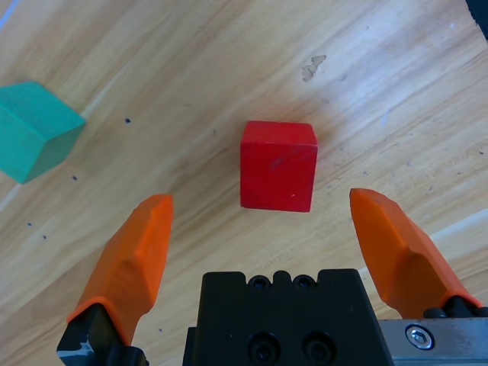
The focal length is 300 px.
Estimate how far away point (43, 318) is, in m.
0.304
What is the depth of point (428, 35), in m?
0.158
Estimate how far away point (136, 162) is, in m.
0.212
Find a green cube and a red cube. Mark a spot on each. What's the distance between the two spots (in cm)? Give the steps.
Green cube: at (34, 130), depth ≈ 16.6 cm
Red cube: at (279, 165), depth ≈ 15.7 cm
Difference across the image ≈ 13.7 cm
Depth difference = 16.6 − 15.7 = 0.9 cm
Distance = √(difference across the image² + depth difference²) = √(13.7² + 0.9²) = 13.7 cm
